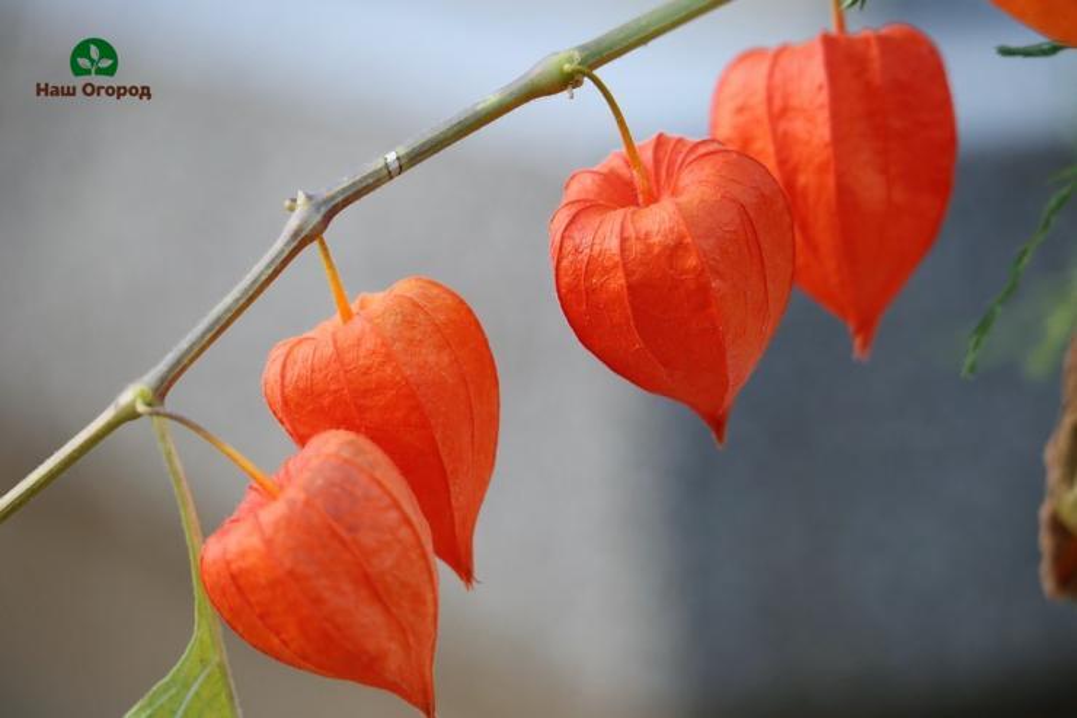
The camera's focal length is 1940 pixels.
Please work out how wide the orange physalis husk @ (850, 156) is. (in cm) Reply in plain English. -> It measures about 4.0 cm.
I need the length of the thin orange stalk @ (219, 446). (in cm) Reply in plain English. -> around 2.5 cm
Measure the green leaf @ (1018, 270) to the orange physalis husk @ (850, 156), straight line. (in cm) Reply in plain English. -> 5.3 cm
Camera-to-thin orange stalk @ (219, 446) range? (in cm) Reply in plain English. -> 29.2 cm or so.
